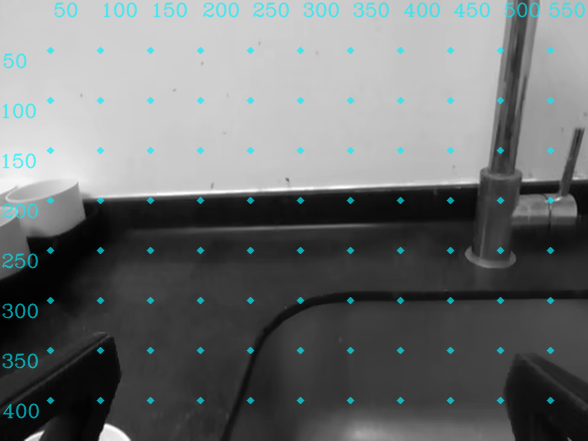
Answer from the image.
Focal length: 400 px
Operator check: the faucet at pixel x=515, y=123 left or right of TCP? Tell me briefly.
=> Right for the faucet at pixel x=515, y=123.
